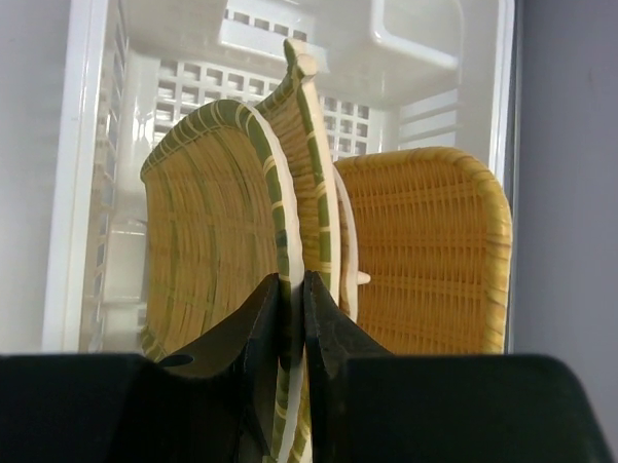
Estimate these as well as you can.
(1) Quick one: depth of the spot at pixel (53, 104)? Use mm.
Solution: approx. 322mm
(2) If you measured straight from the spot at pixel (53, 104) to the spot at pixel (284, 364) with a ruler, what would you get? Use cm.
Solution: approx. 31.0cm
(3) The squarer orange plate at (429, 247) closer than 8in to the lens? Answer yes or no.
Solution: no
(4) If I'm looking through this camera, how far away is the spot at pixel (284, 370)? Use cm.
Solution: approx. 13.3cm
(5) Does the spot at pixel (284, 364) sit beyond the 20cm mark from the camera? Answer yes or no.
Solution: no
